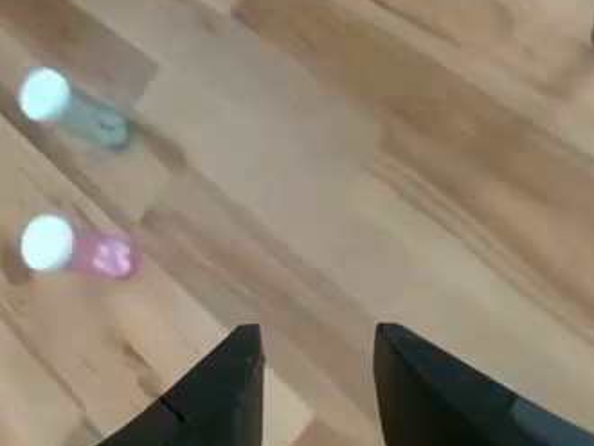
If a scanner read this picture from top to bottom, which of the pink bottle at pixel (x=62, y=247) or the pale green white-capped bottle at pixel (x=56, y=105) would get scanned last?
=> The pink bottle
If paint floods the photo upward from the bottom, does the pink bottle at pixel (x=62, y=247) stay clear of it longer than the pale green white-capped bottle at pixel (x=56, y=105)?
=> No
